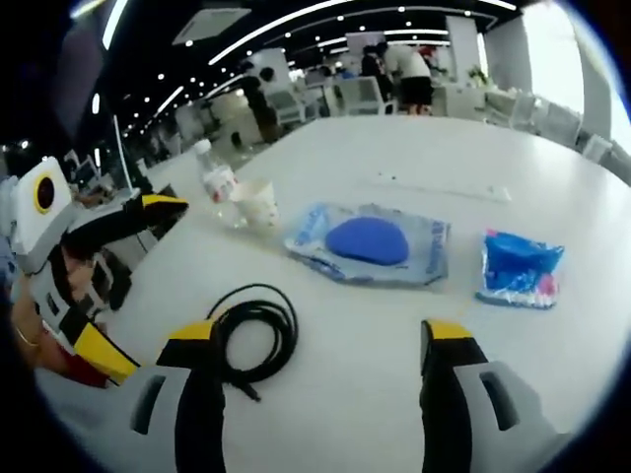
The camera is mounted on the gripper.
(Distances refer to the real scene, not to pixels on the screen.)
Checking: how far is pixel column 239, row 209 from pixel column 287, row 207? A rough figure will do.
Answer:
About 10 centimeters.
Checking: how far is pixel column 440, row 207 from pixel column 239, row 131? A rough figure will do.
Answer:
About 500 centimeters.
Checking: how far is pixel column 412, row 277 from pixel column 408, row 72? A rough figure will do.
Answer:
About 245 centimeters.
